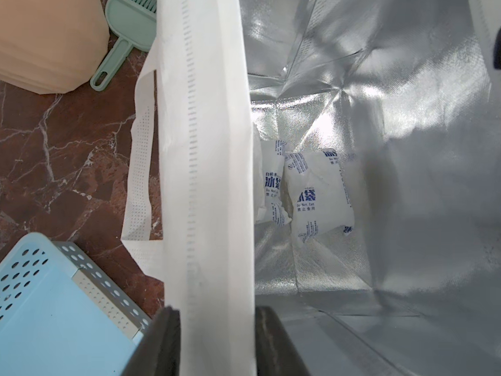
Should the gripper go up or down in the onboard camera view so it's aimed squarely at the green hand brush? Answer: up
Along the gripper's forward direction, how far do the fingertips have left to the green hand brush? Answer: approximately 41.1cm
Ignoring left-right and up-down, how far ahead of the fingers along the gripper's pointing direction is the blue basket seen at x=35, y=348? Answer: approximately 14.8cm
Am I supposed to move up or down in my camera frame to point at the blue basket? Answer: down
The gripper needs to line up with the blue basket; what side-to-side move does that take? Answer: 21.1cm left
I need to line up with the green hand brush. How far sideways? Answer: 12.2cm left
